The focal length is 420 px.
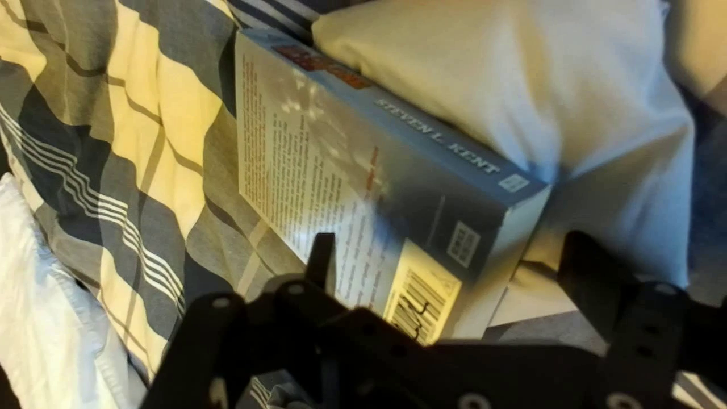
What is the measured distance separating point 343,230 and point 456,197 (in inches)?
2.68

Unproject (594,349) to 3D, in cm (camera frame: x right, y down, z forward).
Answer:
(10.4, 6.6, 19.1)

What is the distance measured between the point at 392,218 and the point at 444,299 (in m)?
0.037

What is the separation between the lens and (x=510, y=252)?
5.99 inches

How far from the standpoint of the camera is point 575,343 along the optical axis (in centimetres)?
19.6

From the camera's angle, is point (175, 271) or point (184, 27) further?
point (175, 271)

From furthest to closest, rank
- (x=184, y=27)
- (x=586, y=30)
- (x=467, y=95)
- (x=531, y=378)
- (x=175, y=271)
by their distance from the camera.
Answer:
1. (x=175, y=271)
2. (x=184, y=27)
3. (x=467, y=95)
4. (x=586, y=30)
5. (x=531, y=378)

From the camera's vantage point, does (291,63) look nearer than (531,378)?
No

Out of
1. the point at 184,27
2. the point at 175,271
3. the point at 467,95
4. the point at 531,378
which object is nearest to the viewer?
the point at 531,378

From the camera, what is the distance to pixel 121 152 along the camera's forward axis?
1.373ft

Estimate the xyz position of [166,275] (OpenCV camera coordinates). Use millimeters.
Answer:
(-206, 71, 428)

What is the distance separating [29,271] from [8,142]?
0.592 ft

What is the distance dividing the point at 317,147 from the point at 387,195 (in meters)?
0.049

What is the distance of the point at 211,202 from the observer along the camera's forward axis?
0.330 metres

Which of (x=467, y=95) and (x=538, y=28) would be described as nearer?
(x=538, y=28)

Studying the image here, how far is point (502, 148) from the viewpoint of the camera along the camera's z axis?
0.151 meters

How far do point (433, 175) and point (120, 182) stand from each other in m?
0.399

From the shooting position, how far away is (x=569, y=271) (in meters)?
0.152

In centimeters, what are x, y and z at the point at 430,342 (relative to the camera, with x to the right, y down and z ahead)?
(2.5, 5.4, 16.7)

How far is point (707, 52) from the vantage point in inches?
5.29

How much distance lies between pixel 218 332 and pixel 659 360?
0.304 feet

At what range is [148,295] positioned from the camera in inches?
18.35

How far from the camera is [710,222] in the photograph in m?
0.148
